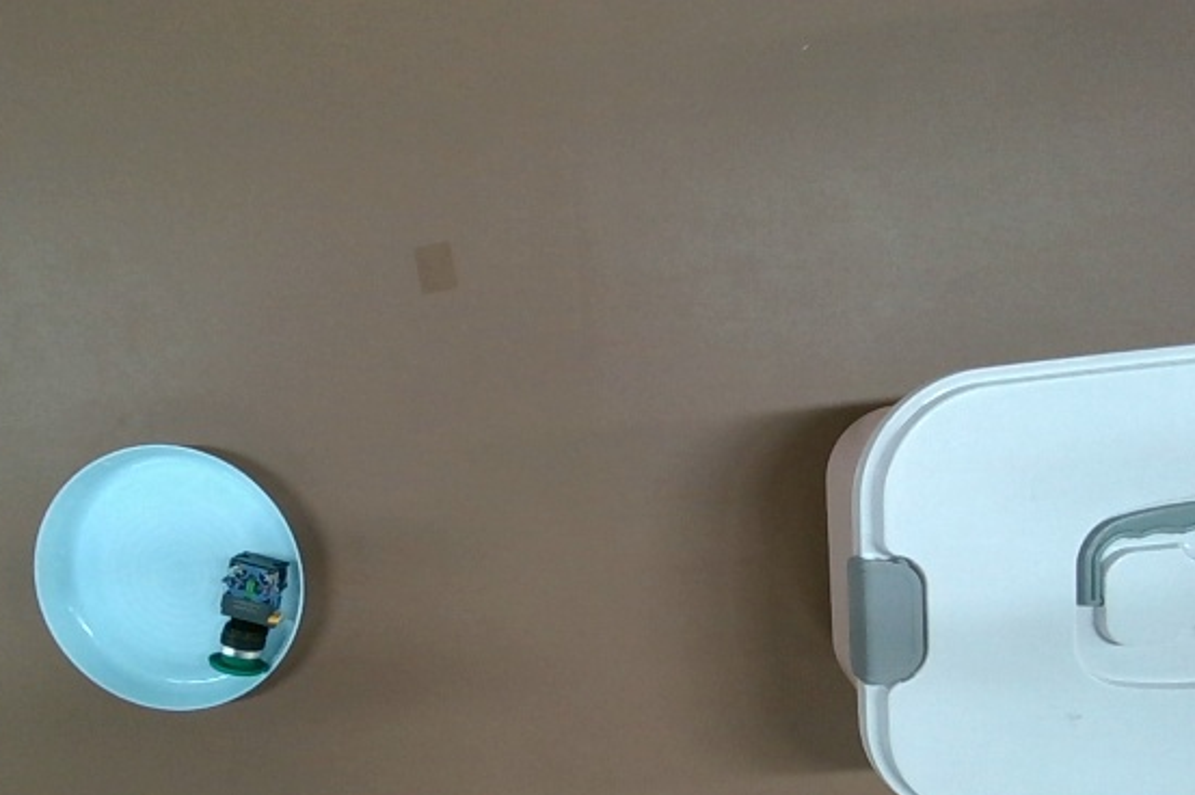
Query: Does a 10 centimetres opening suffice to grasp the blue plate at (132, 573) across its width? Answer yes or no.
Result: No
